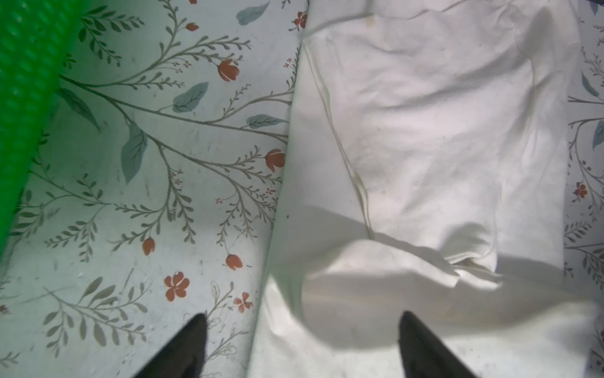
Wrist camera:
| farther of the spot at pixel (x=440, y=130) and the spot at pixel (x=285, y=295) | spot at pixel (x=440, y=130) |
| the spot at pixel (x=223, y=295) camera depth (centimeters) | 15.8 |
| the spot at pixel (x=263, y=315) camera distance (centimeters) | 15.9 |
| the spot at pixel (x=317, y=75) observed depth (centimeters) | 18.9 |
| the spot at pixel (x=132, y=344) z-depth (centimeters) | 14.7 |
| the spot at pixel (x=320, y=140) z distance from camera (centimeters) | 18.2 |
